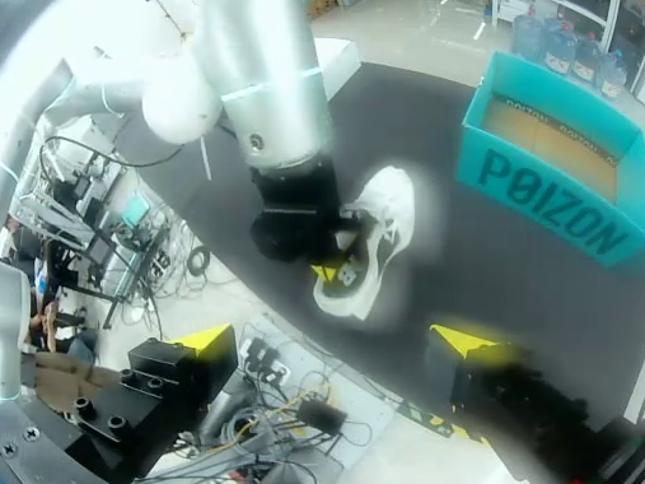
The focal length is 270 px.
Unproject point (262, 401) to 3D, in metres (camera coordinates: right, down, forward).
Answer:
(-0.281, 0.734, 1.059)

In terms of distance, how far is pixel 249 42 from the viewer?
0.162 meters

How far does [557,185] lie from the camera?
286 millimetres

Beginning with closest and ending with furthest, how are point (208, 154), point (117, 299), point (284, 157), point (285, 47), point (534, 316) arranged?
point (285, 47) → point (284, 157) → point (534, 316) → point (208, 154) → point (117, 299)

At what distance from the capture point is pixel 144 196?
1.945 m

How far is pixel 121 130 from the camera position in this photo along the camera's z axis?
122.8 centimetres

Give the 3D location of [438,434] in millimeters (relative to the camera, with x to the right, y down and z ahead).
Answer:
(492, 853, 871)

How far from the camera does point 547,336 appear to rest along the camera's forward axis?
32.6cm

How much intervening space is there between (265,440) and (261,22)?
133.9cm

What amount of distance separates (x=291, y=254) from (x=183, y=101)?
195mm

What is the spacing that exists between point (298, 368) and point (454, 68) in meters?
2.227

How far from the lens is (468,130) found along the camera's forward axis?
345 millimetres

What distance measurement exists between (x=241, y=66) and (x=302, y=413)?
47.17 inches

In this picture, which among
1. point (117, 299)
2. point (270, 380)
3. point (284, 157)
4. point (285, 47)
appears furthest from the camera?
point (117, 299)

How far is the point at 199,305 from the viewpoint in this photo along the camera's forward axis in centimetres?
150.4

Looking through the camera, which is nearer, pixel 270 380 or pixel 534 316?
pixel 534 316

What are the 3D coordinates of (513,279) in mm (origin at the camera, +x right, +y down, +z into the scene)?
(334, 70, 383)

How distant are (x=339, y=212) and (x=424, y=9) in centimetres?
316.4

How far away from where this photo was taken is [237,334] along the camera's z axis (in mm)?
1337

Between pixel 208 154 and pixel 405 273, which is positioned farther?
pixel 208 154

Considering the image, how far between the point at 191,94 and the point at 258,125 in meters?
0.089

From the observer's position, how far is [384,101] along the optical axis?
1.970 ft
